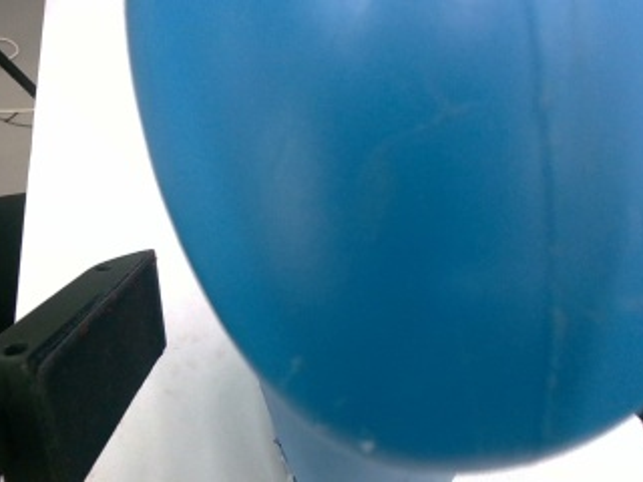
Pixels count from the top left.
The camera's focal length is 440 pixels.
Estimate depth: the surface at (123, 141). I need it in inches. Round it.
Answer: 10 in
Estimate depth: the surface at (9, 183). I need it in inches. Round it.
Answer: 45 in
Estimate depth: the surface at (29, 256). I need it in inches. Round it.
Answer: 9 in
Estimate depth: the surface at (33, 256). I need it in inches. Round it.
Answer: 9 in
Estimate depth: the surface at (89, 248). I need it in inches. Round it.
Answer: 9 in
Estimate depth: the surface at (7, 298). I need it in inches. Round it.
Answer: 17 in
